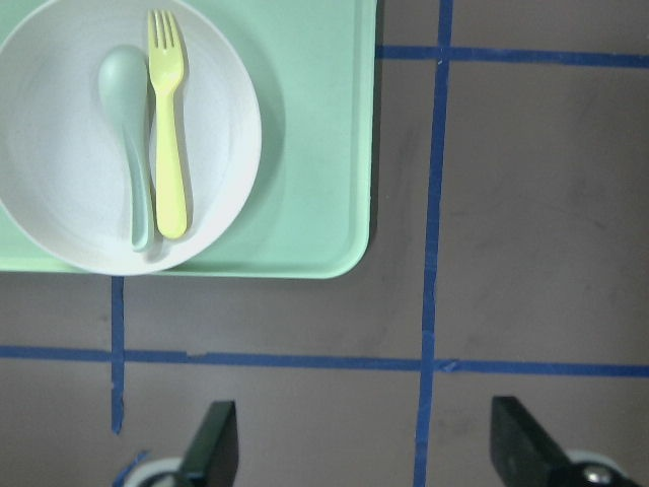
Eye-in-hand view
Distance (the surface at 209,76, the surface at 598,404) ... 39.6 centimetres
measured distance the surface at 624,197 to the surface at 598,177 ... 2.6 centimetres
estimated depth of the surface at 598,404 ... 37.6 centimetres
